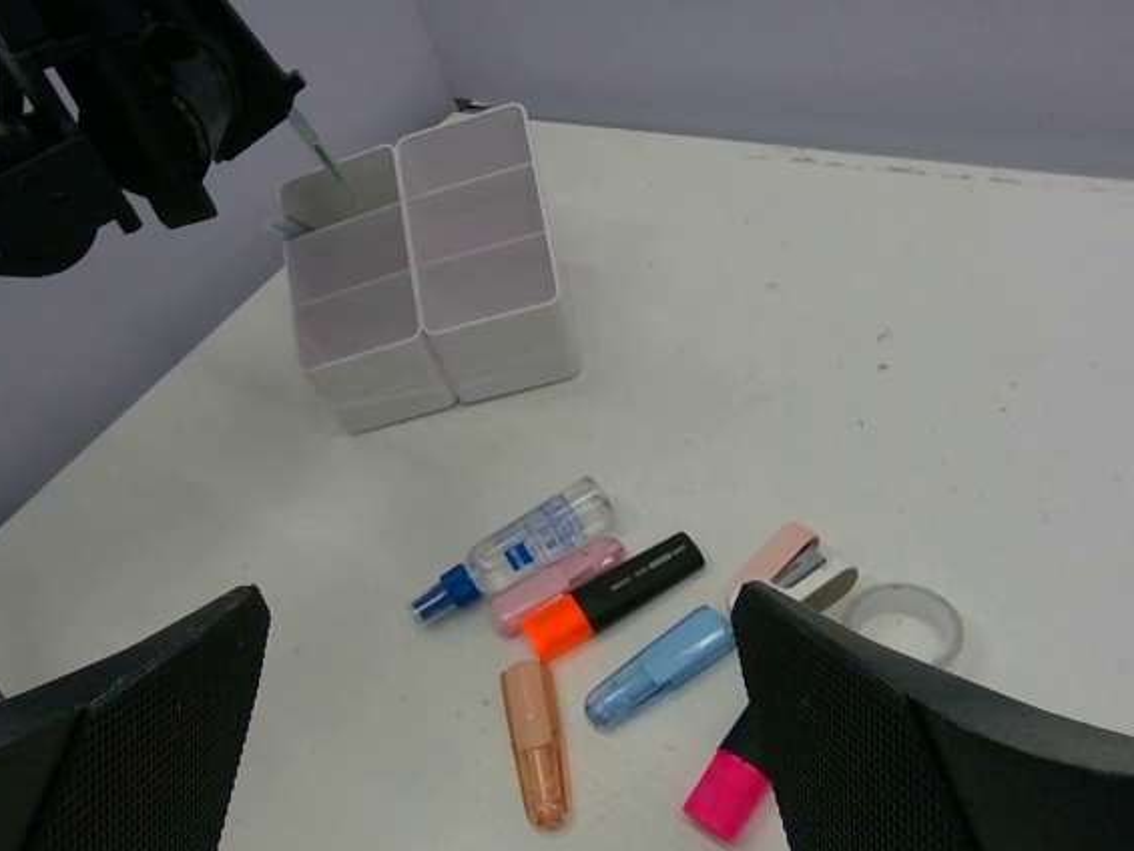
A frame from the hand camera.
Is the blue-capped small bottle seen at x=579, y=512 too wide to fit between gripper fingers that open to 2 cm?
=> Yes.
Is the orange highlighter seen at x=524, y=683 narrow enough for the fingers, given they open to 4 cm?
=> Yes.
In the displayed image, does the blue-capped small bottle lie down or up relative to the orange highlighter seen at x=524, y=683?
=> Up.
